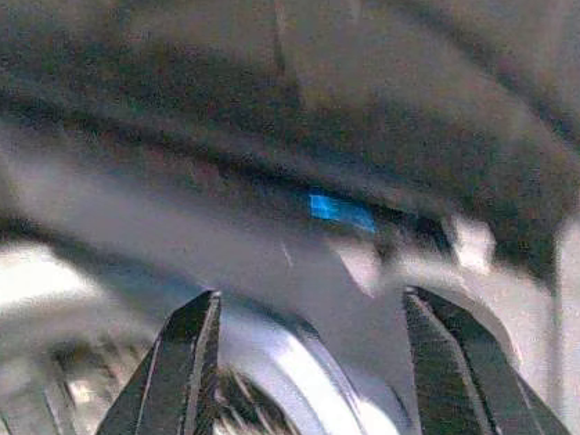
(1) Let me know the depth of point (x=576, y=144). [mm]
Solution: Estimated at 237 millimetres.
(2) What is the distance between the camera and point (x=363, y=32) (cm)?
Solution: It's roughly 24.6 centimetres from the lens.
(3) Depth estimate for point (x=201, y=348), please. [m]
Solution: The camera is 0.087 metres from point (x=201, y=348).
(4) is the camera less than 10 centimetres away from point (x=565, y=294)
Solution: no
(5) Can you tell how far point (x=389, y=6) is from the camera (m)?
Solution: Approximately 0.236 metres.
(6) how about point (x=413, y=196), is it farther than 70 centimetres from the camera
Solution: no
